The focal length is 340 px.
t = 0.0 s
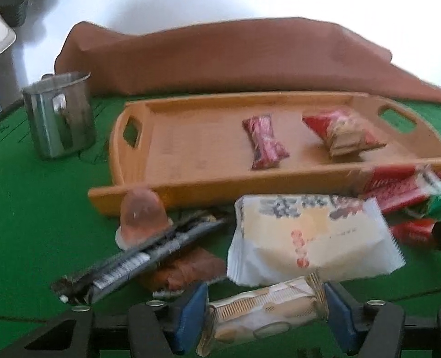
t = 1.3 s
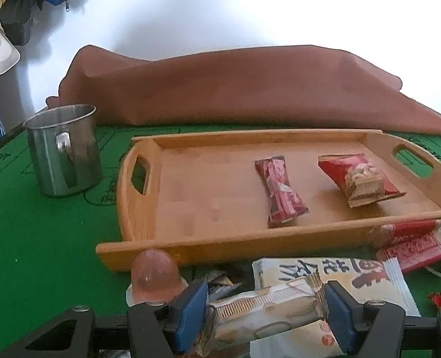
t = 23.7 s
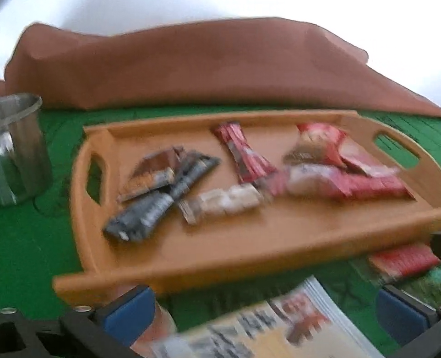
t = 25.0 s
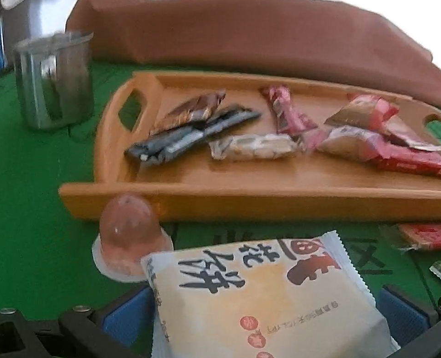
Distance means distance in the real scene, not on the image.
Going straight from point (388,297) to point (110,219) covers 13.7 cm.
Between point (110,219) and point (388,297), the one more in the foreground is point (388,297).
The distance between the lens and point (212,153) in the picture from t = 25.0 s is 25.4 cm.
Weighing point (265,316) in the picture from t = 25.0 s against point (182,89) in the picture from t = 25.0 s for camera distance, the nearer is point (265,316) in the picture from t = 25.0 s.
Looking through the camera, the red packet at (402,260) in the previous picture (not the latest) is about 23.4 cm away.
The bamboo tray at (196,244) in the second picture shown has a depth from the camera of 24.8 cm.
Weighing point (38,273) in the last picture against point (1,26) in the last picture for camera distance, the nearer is point (38,273) in the last picture.
